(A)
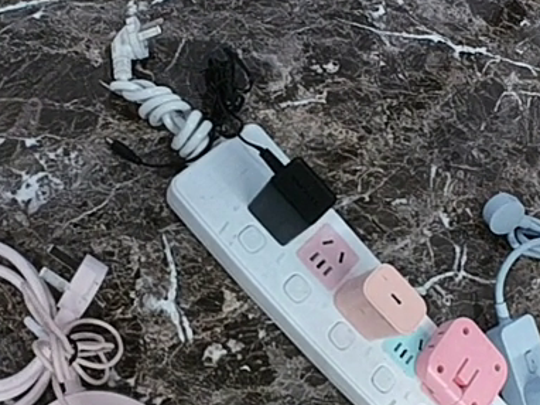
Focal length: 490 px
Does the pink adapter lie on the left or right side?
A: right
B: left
A

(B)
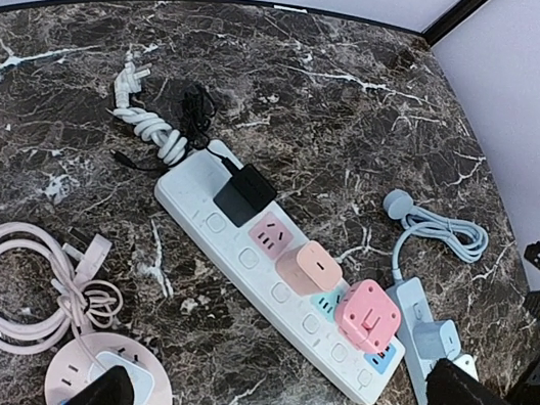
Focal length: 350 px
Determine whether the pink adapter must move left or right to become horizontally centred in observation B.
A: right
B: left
B

